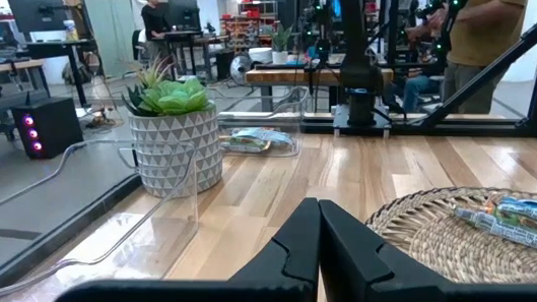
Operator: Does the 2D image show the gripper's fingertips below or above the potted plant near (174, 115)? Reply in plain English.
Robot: In the 2D image, the gripper's fingertips are below the potted plant near (174, 115).
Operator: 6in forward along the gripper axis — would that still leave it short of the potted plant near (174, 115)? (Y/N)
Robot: Y
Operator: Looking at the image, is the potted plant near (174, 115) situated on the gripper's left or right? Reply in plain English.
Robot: For alignment with the potted plant near (174, 115), the direction of travel is left.
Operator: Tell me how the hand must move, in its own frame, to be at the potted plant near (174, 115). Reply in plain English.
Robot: Using the gripper's own axes, the move from the fingertips to the potted plant near (174, 115) is 7.1in to the left, 1.8in down and 14.4in forward.
